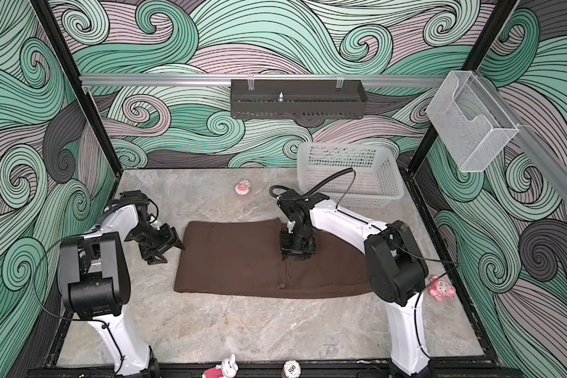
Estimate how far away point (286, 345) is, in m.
0.821
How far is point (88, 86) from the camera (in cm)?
99.5
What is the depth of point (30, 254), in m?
0.796
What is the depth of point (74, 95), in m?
0.996
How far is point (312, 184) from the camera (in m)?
1.196
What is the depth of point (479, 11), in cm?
85.0
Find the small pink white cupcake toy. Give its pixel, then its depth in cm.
(243, 187), 114.7 cm
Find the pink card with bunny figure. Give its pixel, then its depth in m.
(221, 376), 0.721 m
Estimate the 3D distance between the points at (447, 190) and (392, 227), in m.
0.667
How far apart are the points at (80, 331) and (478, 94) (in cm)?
130.7
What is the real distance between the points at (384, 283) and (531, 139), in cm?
54.7
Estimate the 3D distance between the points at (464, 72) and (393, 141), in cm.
32.8
